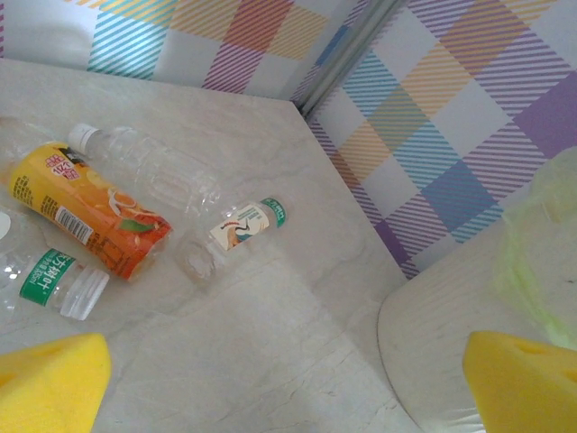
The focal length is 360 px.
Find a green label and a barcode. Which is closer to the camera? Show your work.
Green label: at (39, 286), depth ~ 24.9 cm
Barcode: at (67, 218), depth ~ 28.9 cm
Depths: 24.9 < 28.9
Closer: green label
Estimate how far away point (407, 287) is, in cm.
46.0
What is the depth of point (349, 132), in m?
0.71
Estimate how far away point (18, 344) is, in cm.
25.8
